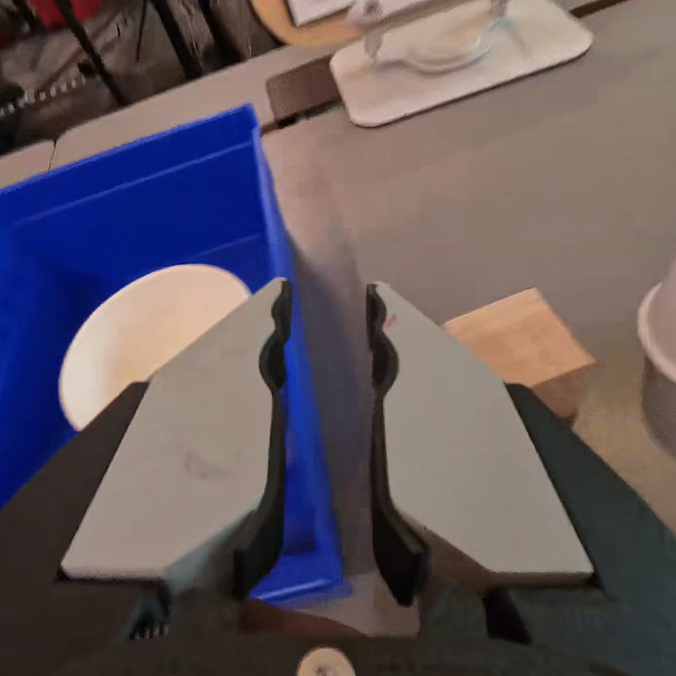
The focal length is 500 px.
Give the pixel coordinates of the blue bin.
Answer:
[4, 354]

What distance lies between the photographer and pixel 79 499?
7.2 centimetres

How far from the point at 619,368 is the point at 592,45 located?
13.37 inches

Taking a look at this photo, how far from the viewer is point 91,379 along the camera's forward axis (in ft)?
0.693

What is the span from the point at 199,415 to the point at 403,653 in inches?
1.97

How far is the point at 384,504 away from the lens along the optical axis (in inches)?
2.86

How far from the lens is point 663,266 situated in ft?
0.995

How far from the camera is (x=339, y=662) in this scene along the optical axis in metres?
0.052

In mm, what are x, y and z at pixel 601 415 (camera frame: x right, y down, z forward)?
(137, 40, 263)

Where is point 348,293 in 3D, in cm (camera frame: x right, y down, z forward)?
(0.7, -3.1, 35.3)

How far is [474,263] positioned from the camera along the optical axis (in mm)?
340

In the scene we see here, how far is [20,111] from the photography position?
2.688 m

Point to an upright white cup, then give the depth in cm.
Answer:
[149,327], 22.1 cm

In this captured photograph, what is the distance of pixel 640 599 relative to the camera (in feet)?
0.202
